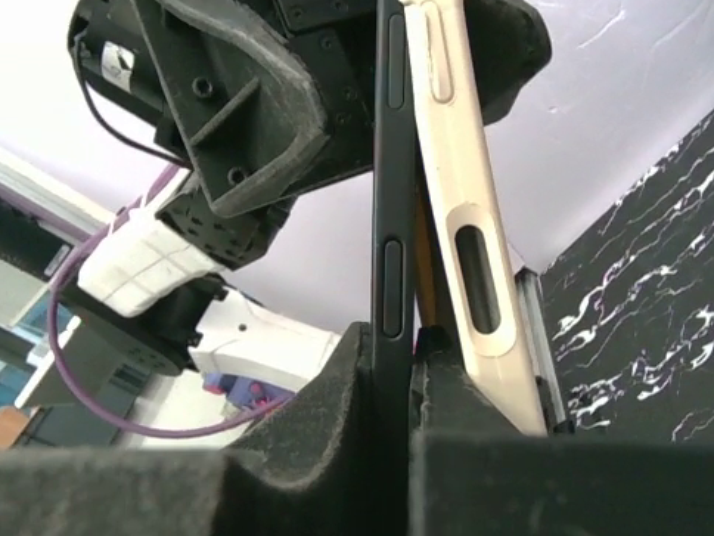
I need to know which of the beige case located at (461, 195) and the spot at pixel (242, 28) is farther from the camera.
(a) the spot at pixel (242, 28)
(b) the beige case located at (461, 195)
a
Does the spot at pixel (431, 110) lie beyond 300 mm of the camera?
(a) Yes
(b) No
b
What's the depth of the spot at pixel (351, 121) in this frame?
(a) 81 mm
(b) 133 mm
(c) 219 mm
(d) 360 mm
c
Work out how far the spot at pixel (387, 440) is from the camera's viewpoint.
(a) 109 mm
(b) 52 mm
a
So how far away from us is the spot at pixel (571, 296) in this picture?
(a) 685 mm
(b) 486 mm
a
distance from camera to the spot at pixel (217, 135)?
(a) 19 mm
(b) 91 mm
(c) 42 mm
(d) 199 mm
d
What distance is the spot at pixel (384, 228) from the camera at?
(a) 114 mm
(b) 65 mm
a
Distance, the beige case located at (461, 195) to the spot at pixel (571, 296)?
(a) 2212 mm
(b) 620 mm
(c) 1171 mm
b
